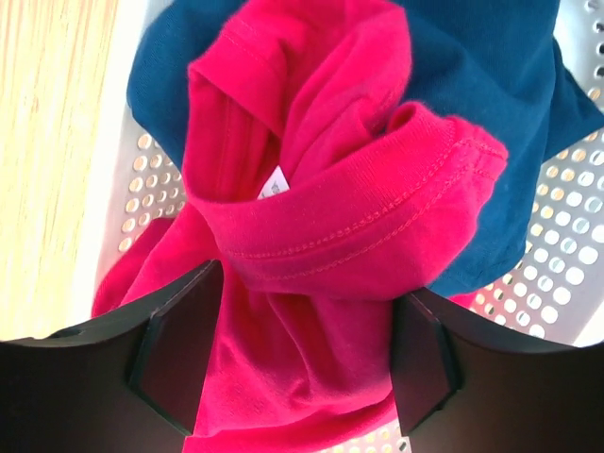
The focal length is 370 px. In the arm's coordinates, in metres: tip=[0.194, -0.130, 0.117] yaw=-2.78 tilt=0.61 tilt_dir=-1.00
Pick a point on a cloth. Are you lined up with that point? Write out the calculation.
Cloth: at (288, 307)
Spot straight below the gripper: (296, 270)
Error right in the picture ≈ 0.002 m
Error up in the picture ≈ -0.002 m
Picture right, in the arm's axes = (cos(yaw), sin(yaw)) = (cos(-2.78), sin(-2.78)) = (-0.935, -0.354)
Picture up, in the arm's axes = (-sin(yaw), cos(yaw)) = (0.354, -0.935)
Move = error right × picture right + error up × picture up = 0.002 × (-0.935, -0.354) + (-0.002) × (0.354, -0.935) = (-0.003, 0.001) m
New position = tip + move = (0.194, -0.130) + (-0.003, 0.001) = (0.191, -0.129) m
Length of the move = √((-0.003)² + 0.001²) = 0.003 m
Lined up (within 0.02 m)? 0.003 < 0.02, so yes
